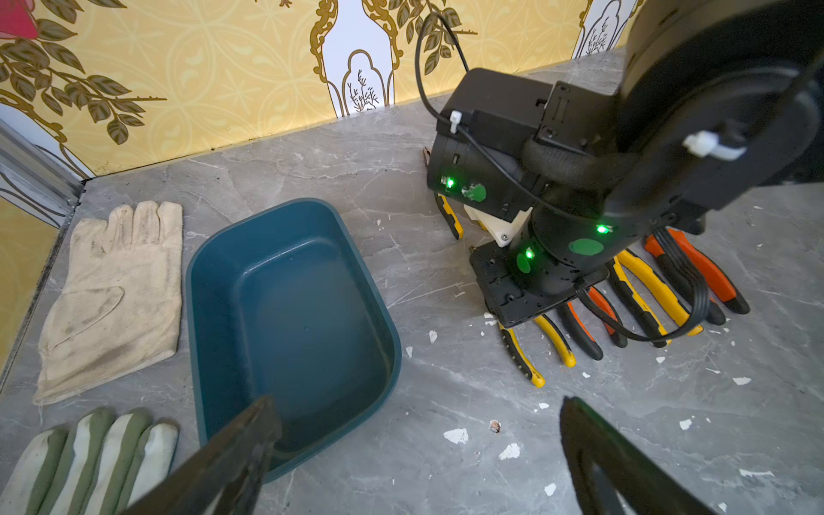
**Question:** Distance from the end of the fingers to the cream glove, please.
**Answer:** Roughly 431 millimeters

